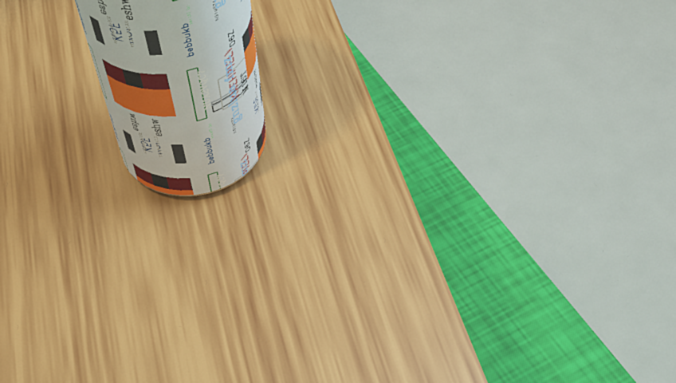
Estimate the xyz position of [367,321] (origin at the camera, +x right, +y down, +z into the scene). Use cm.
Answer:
(1.2, 5.2, 38.4)

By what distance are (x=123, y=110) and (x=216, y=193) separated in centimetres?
6.1

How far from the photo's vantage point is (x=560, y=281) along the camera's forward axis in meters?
1.496

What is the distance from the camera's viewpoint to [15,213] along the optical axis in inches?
16.62

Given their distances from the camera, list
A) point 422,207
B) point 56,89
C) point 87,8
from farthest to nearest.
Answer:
1. point 422,207
2. point 56,89
3. point 87,8

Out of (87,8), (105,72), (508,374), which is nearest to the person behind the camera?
(87,8)

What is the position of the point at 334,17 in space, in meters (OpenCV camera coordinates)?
(-0.002, -0.089, 0.497)

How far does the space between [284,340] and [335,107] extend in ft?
0.416

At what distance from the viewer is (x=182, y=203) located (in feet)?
1.390

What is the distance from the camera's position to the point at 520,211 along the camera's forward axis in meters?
1.582

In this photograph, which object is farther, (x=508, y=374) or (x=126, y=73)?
(x=508, y=374)

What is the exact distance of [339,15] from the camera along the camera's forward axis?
1891 mm

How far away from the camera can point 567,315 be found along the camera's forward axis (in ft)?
1.964

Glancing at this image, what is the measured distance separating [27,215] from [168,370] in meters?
0.103

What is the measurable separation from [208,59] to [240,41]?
0.056 ft

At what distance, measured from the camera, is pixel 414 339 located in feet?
1.241

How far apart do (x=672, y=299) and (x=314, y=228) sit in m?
1.187

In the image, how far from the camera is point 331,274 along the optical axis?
39.8 centimetres

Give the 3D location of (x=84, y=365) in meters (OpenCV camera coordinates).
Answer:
(-0.098, 0.068, 0.375)

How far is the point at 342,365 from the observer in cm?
37.2

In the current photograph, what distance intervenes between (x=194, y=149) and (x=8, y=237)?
0.301ft

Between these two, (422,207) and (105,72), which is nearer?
(105,72)

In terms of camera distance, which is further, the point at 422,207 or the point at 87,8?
the point at 422,207
